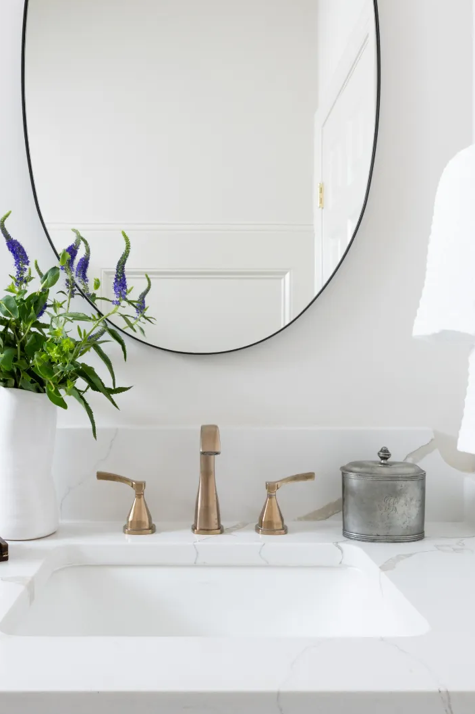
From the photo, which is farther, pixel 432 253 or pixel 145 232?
pixel 145 232

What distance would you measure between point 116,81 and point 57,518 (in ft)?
2.56

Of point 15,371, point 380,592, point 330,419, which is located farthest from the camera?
point 330,419

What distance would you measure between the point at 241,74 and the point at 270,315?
1.42 feet

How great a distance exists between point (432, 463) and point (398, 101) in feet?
2.19

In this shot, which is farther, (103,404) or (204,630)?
(103,404)

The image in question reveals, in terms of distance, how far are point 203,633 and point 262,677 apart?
41cm

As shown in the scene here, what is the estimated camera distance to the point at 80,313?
1.14m

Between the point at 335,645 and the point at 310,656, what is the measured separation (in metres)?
0.04

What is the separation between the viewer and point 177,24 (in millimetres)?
1289

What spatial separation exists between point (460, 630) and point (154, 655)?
0.33 m

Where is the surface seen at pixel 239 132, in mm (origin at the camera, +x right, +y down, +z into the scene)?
(4, -401, 1277)

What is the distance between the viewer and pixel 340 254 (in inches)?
50.1

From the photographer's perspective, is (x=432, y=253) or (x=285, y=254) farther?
(x=285, y=254)

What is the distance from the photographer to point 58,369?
3.52 feet

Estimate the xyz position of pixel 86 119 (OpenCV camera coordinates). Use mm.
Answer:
(-271, -423, 1275)

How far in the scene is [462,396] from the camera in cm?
129

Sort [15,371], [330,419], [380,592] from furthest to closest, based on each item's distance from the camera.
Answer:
[330,419] > [15,371] > [380,592]

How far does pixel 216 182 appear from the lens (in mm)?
1271

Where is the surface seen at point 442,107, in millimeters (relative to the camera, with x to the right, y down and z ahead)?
(381, -459, 1322)

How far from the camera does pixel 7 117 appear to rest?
1292mm

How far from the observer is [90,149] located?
1272 mm

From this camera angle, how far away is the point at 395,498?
1.09 m
